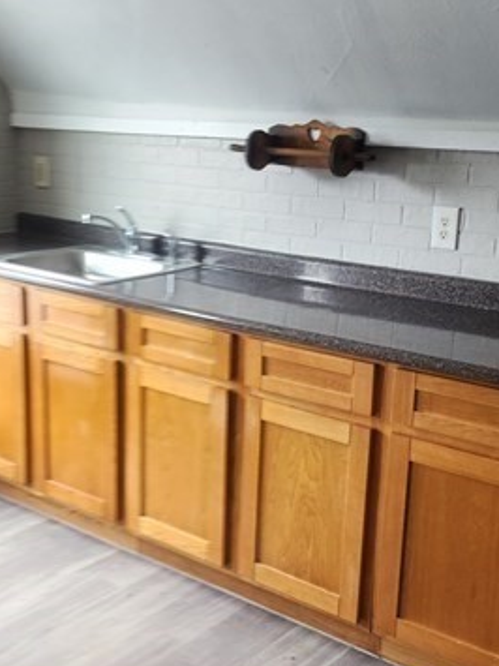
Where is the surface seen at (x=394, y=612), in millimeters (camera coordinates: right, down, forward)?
(369, 710, 2530)

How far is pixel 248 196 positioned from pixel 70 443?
1.01m

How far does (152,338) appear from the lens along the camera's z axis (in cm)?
290

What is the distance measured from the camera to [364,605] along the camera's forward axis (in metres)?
2.59

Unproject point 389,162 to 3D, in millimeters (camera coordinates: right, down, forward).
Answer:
(419, -511, 3025)

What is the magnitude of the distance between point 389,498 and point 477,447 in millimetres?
287

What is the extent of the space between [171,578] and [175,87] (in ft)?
5.32

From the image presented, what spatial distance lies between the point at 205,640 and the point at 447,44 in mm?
1702

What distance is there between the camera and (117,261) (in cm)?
365

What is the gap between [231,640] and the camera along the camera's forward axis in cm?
269

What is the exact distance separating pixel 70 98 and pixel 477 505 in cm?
229

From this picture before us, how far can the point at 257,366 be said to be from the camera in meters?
2.68

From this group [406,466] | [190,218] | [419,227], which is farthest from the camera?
[190,218]

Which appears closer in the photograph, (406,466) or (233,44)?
(406,466)

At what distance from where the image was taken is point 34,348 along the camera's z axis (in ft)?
10.6

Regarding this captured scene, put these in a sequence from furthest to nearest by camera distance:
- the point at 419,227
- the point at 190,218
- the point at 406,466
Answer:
the point at 190,218 → the point at 419,227 → the point at 406,466

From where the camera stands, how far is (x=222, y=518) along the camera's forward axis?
2.83 meters

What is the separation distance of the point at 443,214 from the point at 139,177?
124 centimetres

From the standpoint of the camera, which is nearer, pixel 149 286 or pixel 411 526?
pixel 411 526

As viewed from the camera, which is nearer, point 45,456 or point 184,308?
point 184,308

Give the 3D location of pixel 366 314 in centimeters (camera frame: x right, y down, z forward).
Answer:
(33, -5, 281)

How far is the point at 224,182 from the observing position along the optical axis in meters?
3.42

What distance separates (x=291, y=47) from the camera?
2915mm
